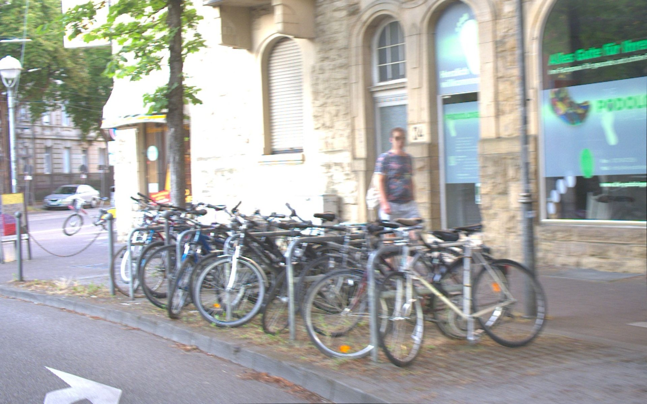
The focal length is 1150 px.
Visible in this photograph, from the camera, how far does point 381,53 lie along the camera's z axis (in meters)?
18.2

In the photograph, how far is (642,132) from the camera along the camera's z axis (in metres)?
13.3

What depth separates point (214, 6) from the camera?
20123 mm

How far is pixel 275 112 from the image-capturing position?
20475 mm

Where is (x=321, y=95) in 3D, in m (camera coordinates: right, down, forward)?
(0.00, -1.69, 19.20)

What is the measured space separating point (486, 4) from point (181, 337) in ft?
23.3

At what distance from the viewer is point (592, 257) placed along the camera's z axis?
1410 centimetres

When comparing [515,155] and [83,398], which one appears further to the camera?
[515,155]

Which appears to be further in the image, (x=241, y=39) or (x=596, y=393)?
(x=241, y=39)

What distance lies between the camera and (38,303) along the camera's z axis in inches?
594

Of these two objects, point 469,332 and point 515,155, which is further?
point 515,155

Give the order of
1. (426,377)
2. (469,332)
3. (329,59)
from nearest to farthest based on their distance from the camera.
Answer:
(426,377) → (469,332) → (329,59)

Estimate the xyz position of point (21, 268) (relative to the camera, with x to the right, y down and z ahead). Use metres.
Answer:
(-5.09, 1.20, 19.58)

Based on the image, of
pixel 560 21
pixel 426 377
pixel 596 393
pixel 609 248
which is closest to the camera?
pixel 596 393

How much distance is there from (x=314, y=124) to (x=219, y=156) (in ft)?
9.43

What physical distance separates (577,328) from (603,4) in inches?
266

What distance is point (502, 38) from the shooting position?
15612 millimetres

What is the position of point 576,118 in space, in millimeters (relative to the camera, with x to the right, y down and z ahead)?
(3208, -990, 14499)

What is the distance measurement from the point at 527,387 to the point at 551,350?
1.32 metres

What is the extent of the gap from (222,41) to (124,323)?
9.71 m

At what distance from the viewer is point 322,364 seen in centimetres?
888

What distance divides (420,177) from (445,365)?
233 inches

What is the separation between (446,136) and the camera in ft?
55.4
